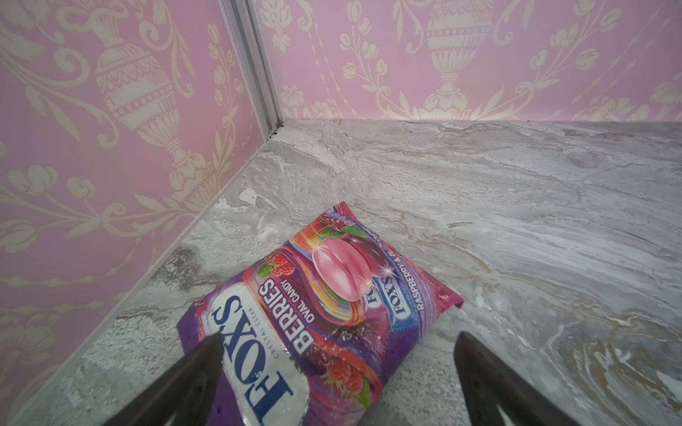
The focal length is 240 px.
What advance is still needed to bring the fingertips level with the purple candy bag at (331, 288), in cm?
5.4 cm
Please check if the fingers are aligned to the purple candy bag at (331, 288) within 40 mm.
Yep
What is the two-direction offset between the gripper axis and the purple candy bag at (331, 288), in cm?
Left by 0.4 cm; down by 2.5 cm
